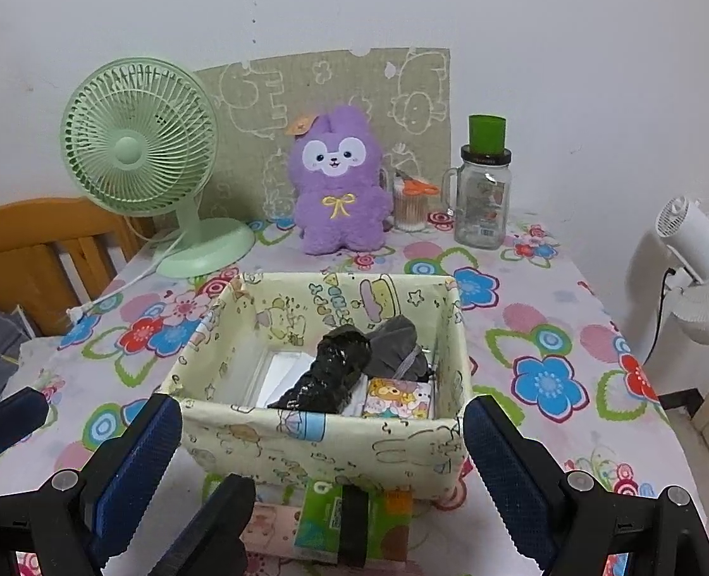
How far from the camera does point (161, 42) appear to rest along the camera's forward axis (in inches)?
19.77

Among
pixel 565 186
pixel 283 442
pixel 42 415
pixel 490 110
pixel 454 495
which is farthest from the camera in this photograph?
pixel 565 186

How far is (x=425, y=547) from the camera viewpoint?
224mm

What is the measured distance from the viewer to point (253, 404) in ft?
1.00

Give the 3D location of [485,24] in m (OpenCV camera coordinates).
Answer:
(0.216, -0.414, 0.489)

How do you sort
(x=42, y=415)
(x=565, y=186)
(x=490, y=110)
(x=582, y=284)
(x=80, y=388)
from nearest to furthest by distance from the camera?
(x=42, y=415)
(x=80, y=388)
(x=582, y=284)
(x=490, y=110)
(x=565, y=186)

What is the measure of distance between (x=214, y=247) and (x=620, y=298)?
2.849ft

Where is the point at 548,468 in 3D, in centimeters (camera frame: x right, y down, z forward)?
(4.7, 4.2, 7.7)

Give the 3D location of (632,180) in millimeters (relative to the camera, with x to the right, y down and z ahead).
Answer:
(558, -212, 608)

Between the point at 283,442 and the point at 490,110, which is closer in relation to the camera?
the point at 283,442

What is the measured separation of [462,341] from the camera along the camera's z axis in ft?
0.84

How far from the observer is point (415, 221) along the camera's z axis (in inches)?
23.96

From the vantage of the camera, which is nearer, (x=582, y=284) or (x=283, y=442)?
(x=283, y=442)

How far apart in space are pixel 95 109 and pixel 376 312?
40.6cm

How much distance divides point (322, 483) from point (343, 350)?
0.10 meters

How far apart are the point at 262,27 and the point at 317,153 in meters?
0.24

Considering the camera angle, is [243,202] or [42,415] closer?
[42,415]

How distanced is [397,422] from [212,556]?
0.461 feet

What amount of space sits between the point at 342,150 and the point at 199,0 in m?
0.36

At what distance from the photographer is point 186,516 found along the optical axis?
24.5 cm

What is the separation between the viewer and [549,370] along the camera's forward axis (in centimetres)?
35.1

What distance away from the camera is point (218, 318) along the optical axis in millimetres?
303

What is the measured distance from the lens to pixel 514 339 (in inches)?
15.42
